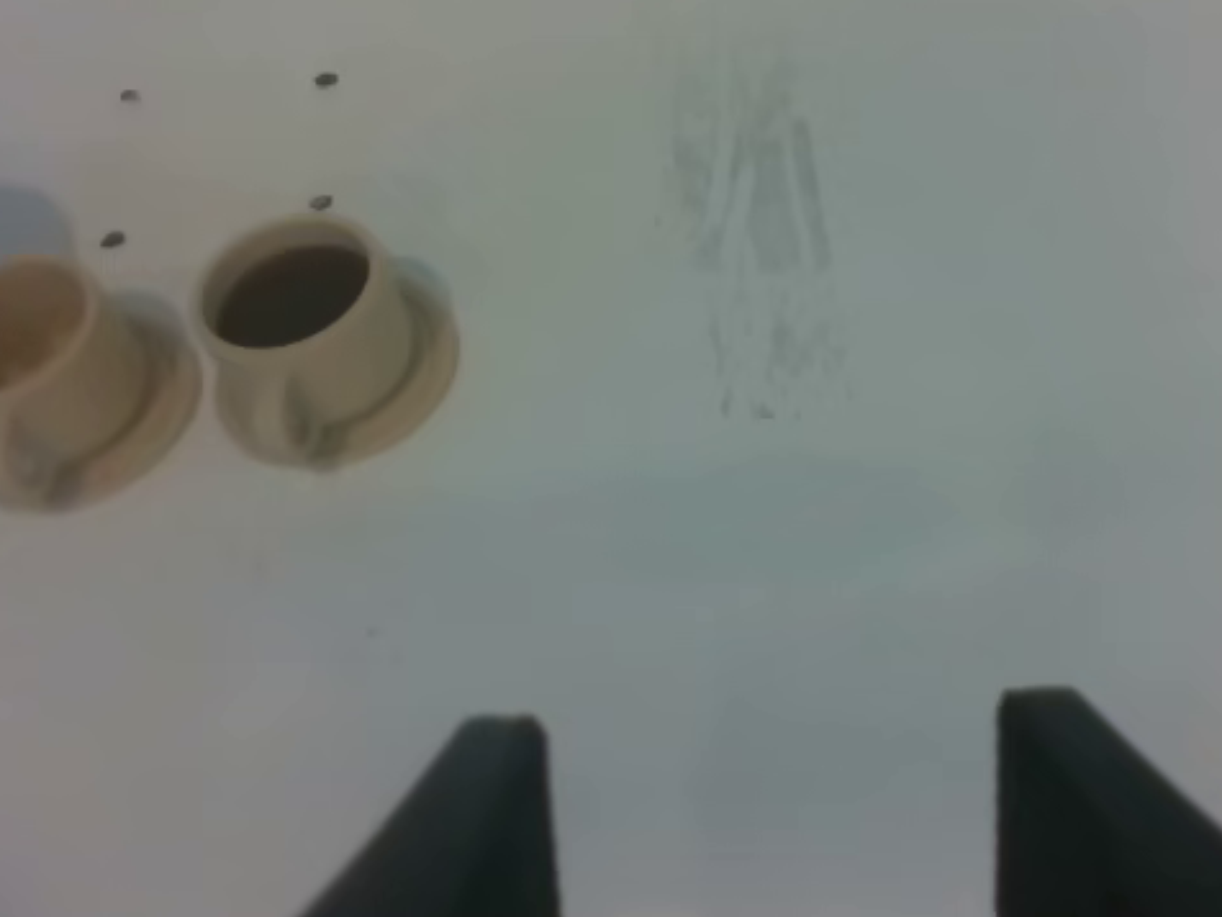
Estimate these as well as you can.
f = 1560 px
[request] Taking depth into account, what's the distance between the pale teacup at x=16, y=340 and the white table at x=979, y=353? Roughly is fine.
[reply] ~29 cm
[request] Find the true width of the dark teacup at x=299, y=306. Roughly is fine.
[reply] About 6 cm, judging by the image.
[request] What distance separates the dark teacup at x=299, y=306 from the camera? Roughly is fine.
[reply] I'd estimate 47 cm.
